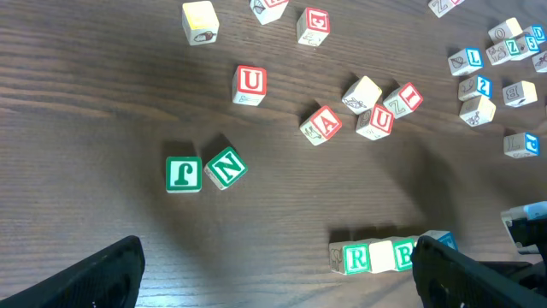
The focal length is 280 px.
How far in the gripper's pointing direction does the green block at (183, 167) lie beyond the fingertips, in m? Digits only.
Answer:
0.15
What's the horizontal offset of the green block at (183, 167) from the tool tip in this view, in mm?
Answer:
left by 82
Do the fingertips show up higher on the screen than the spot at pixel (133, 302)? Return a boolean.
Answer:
true
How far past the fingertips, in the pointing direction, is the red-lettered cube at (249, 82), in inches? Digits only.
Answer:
9
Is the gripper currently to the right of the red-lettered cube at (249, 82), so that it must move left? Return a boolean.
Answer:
true
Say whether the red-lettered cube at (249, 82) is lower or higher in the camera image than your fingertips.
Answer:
higher
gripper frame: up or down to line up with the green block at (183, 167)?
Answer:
down
